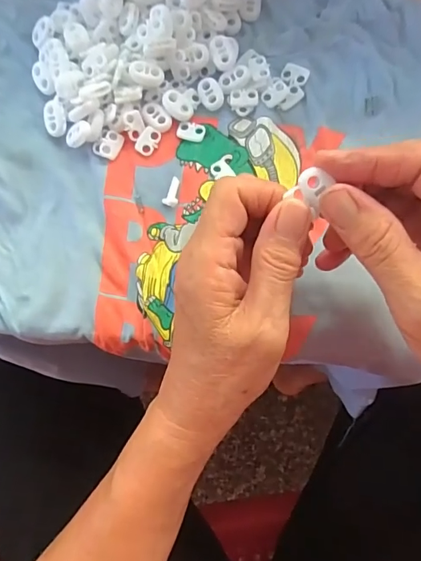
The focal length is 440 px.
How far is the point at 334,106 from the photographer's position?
291mm

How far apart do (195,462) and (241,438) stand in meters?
0.57

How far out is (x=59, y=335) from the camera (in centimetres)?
27.5

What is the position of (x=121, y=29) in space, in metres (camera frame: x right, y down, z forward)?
(-0.060, -0.168, 0.295)

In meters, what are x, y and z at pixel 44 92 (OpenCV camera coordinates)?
(-0.112, -0.127, 0.296)

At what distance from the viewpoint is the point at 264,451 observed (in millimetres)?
766

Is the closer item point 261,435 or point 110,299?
point 110,299

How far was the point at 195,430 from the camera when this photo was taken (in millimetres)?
220

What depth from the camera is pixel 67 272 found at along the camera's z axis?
0.28 meters

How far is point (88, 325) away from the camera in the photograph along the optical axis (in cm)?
27.1

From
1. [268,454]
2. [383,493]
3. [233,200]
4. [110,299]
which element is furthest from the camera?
[268,454]

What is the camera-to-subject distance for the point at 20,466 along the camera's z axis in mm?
371

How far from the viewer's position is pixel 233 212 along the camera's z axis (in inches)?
8.00

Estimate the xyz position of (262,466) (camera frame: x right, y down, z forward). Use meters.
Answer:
(0.090, 0.323, 0.762)

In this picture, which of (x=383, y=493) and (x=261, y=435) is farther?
(x=261, y=435)

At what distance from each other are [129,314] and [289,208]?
4.91 inches

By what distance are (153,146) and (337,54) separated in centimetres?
14.0

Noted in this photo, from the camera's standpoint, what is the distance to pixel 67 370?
1.068 ft

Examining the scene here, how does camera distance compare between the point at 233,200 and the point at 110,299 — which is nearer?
the point at 233,200

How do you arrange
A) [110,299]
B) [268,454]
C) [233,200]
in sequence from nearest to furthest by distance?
1. [233,200]
2. [110,299]
3. [268,454]

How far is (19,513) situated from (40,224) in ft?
0.81

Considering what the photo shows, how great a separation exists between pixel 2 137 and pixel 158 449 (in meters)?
0.23

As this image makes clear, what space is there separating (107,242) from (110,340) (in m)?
0.06
